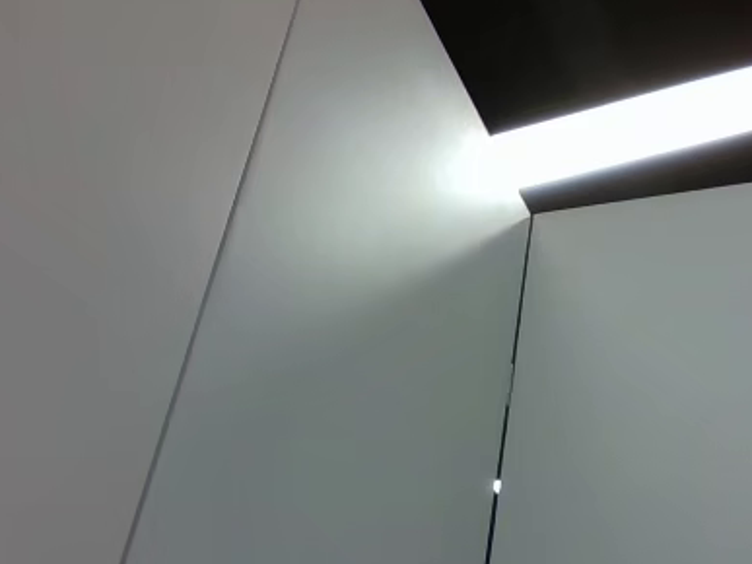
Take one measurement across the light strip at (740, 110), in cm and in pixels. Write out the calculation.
True size: about 12.9 cm
Opposite edges: (731, 72), (745, 131)
Apparent size = sqrt((745 - 731)^2 + (131 - 72)^2) = 61 px
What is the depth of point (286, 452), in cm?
68.1
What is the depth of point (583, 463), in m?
0.955
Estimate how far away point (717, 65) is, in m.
2.595
